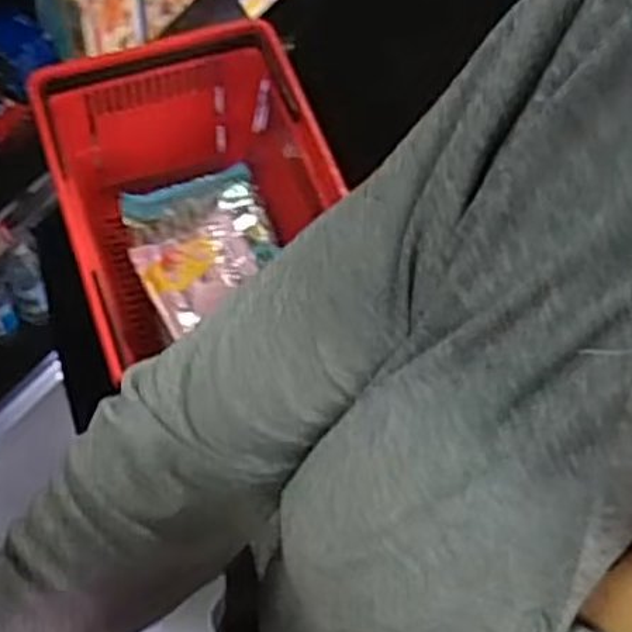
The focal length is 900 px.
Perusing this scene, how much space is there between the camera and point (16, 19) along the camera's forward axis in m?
1.38

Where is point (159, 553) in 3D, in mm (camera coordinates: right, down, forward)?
(-75, 114, 416)

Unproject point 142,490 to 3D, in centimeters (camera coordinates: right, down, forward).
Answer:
(-8.2, 8.2, 41.2)

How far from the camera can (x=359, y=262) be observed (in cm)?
32.6

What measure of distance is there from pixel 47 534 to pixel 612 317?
0.891 feet

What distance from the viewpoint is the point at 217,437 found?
404mm

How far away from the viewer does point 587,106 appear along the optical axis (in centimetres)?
26.3

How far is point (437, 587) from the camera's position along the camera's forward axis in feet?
0.95

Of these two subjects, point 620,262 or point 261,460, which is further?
point 261,460

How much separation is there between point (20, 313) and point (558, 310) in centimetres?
139.7

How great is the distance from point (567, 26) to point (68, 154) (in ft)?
3.38

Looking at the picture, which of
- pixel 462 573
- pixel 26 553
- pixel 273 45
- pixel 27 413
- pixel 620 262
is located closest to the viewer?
pixel 620 262

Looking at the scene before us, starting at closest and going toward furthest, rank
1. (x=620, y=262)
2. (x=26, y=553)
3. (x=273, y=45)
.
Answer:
(x=620, y=262) → (x=26, y=553) → (x=273, y=45)

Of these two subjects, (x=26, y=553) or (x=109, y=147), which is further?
(x=109, y=147)

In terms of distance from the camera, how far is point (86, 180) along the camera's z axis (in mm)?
1256

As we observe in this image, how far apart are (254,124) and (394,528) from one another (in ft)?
3.54

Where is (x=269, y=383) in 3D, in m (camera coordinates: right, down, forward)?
(-0.019, 0.028, 0.362)

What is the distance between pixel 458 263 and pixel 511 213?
0.071 feet

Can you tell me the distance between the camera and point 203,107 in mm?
1265

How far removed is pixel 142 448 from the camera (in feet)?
1.35

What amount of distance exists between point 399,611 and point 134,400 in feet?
0.57

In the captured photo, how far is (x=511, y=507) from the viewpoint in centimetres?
26.8
